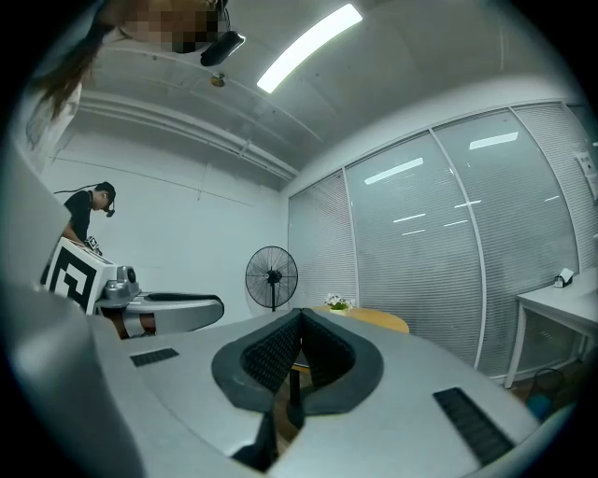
From the camera, how far is pixel x=399, y=181?
1.2 m

Camera-to-pixel x=329, y=288 range?
1.5 m

what is distance of pixel x=233, y=306 to the camera
1.6 m

